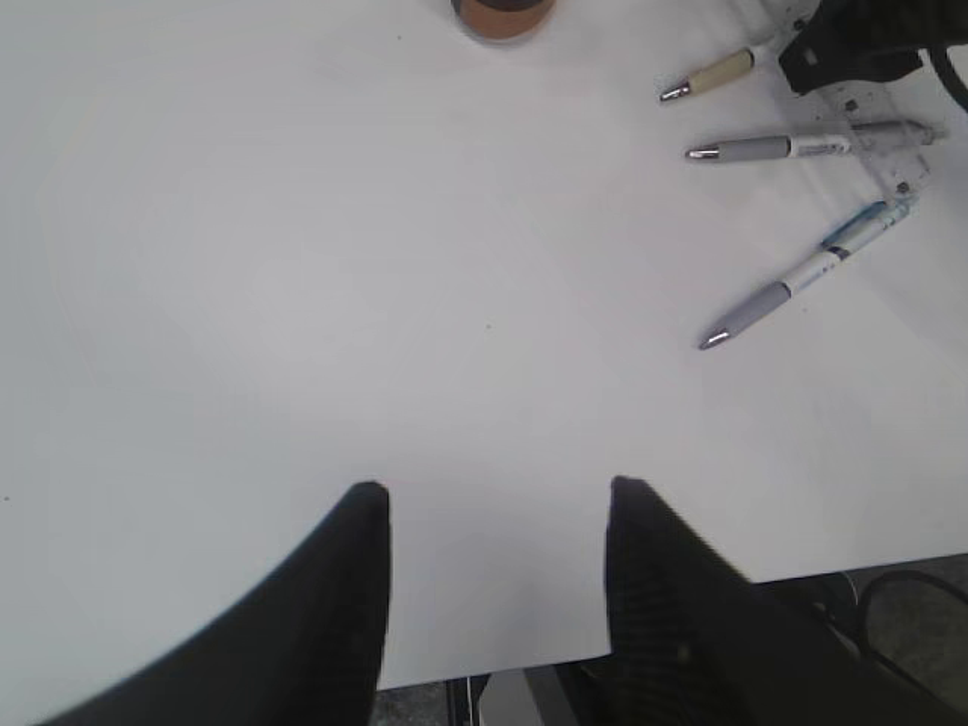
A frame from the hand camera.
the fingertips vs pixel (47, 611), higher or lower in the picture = higher
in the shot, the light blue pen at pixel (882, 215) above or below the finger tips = above
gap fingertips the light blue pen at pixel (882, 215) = 368 mm
